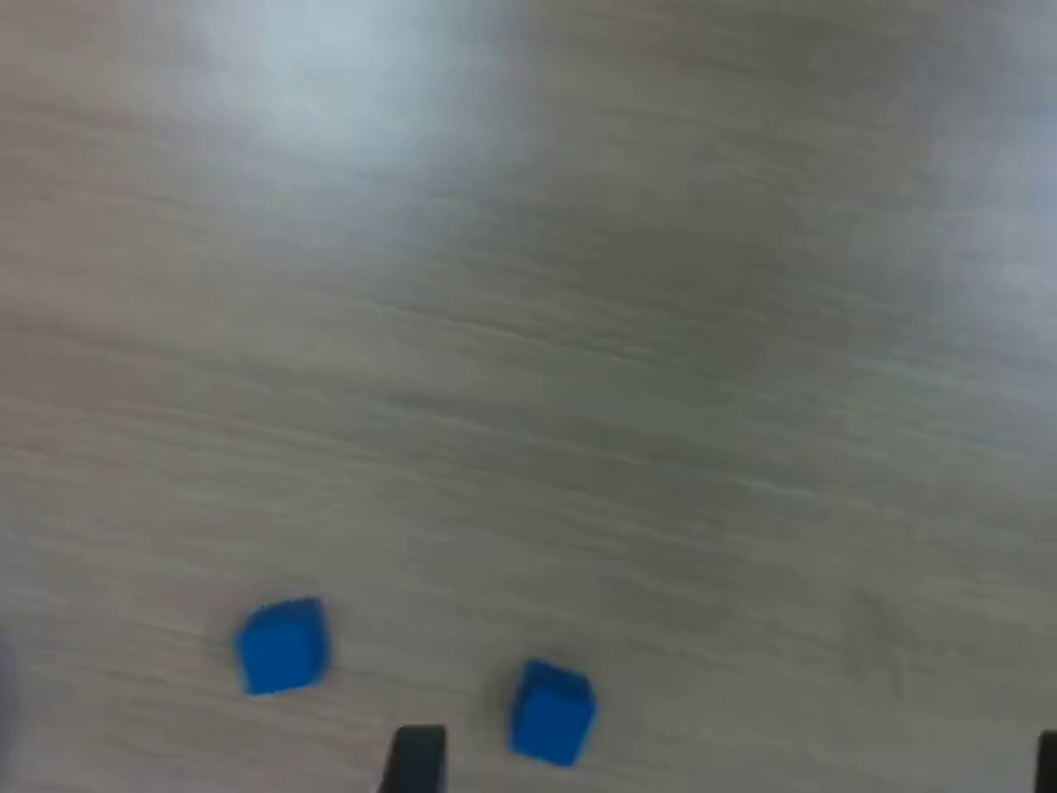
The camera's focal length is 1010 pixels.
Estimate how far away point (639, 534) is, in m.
0.389
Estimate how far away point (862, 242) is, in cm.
37.5
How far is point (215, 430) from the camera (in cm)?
38.4
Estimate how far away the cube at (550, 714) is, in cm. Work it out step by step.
Actual span ≈ 3.5 cm
Edges: (536, 758), (566, 669)
Span in the image = √((566 − 536)² + (758 − 669)²) = 94 px
Depth = focal length × actual span ÷ span in the image = 1010 × 3.5 ÷ 94 = 37.6 cm
